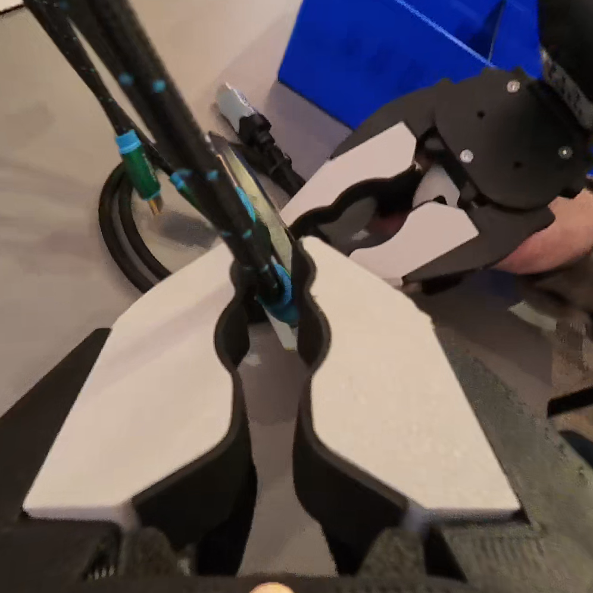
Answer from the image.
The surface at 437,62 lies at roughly 319 mm from the camera.
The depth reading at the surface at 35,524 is 61 mm.
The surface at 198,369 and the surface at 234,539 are 162 mm apart.
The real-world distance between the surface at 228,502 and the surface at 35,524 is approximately 28 mm.
